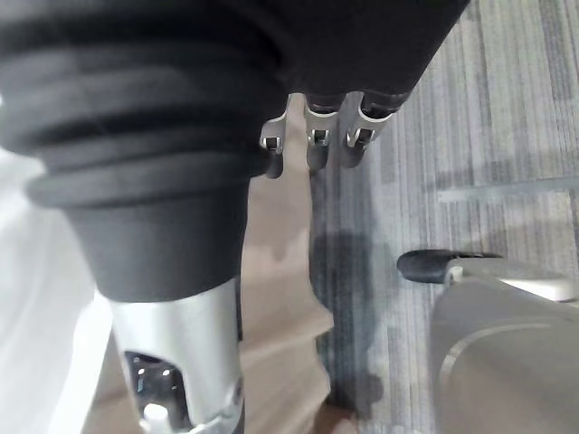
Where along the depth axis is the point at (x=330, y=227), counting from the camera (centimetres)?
around 69.5cm
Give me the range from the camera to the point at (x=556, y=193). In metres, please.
around 0.489m
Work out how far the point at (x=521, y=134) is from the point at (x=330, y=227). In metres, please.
around 0.418m
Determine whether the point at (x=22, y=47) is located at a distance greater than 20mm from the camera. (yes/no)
yes
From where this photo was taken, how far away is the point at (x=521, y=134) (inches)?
around 20.6in
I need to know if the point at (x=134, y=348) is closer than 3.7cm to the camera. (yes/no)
no
